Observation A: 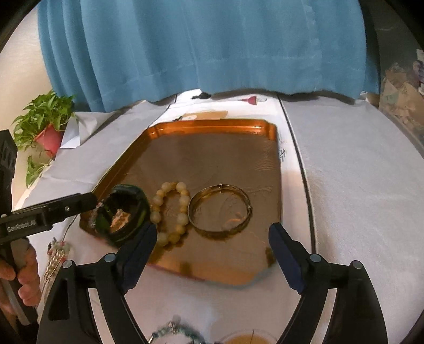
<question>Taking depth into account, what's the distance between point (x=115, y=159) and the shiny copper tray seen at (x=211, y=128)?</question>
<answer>roughly 207 millimetres</answer>
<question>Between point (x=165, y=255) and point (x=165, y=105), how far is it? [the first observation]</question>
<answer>roughly 479 millimetres</answer>
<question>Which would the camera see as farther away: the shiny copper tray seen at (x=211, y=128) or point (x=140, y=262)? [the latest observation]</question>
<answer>the shiny copper tray seen at (x=211, y=128)</answer>
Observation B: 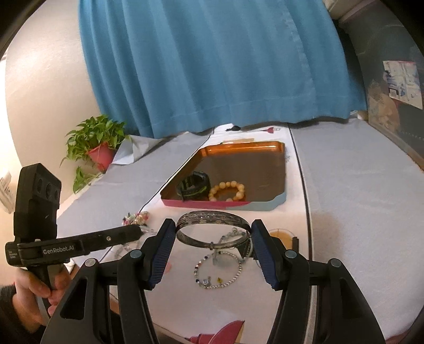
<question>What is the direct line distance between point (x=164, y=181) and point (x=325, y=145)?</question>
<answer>roughly 444 millimetres</answer>
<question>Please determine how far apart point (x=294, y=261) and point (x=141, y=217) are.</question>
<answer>roughly 284 millimetres</answer>
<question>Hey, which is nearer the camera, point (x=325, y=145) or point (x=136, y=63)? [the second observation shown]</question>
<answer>point (x=325, y=145)</answer>
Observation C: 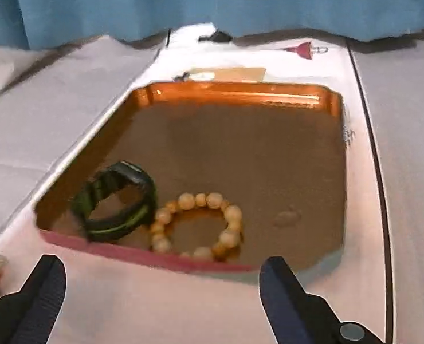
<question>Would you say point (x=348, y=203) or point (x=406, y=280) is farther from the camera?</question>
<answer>point (x=348, y=203)</answer>
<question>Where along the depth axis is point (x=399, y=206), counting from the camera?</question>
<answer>roughly 248 millimetres</answer>
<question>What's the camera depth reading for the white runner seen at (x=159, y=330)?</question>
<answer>roughly 199 millimetres</answer>
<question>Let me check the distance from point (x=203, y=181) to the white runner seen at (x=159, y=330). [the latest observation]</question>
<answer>roughly 142 millimetres</answer>
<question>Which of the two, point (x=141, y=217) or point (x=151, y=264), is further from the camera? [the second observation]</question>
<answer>point (x=141, y=217)</answer>
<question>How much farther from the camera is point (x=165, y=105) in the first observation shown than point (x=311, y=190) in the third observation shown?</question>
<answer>220 millimetres</answer>
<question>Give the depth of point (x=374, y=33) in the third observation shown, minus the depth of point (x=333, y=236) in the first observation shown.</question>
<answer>330 millimetres</answer>
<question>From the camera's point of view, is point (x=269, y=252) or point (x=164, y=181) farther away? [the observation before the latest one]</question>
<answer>point (x=164, y=181)</answer>
